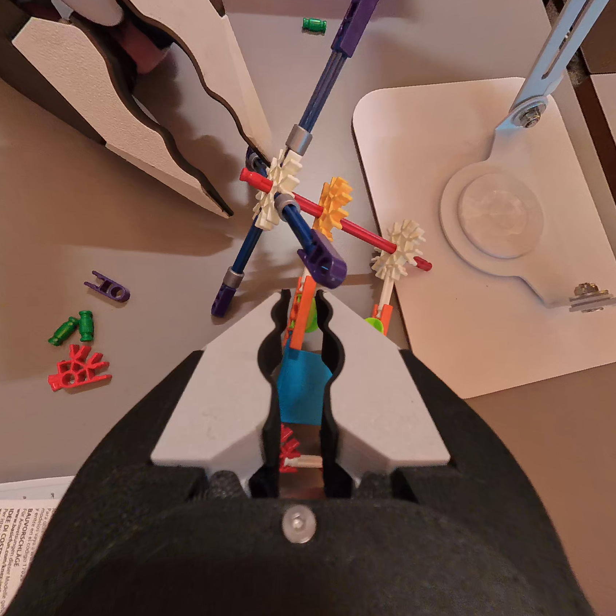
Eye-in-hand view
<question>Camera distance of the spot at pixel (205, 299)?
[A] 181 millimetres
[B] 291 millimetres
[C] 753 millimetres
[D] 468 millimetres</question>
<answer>A</answer>
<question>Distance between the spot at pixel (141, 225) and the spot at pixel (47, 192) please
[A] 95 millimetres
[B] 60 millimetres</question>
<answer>B</answer>
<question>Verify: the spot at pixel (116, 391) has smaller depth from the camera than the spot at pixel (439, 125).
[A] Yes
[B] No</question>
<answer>A</answer>
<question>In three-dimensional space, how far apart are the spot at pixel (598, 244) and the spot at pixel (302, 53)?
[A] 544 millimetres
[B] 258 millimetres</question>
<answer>B</answer>
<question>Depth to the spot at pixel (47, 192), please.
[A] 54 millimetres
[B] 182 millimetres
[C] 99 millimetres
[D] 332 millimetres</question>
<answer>B</answer>
